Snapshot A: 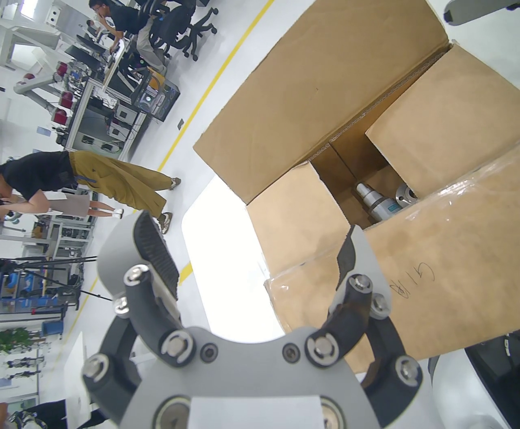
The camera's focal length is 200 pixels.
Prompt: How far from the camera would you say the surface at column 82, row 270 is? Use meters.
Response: I'd say 4.169 m.

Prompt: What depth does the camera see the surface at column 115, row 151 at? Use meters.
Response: Roughly 3.138 m.

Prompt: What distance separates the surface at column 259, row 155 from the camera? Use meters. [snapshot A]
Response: It's roughly 0.289 m from the lens.

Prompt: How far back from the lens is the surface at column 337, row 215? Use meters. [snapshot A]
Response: Close to 0.226 m.

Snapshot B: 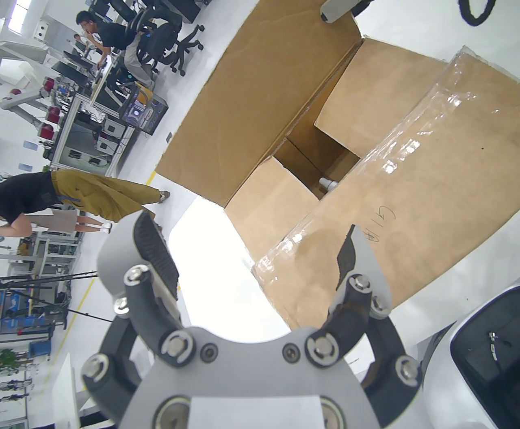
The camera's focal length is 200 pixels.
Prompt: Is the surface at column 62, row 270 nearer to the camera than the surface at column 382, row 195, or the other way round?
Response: The surface at column 382, row 195 is closest.

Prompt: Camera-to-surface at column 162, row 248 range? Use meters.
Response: It's 0.110 m away.

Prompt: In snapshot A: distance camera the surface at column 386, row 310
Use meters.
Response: The surface at column 386, row 310 sits about 0.078 m away.

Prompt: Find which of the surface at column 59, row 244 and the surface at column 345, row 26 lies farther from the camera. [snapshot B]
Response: The surface at column 59, row 244, it's more distant.

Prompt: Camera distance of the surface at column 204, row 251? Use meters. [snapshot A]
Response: Its depth is about 0.621 m.

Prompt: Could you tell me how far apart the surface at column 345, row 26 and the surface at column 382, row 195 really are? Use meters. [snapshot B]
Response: Somewhere around 0.229 m.

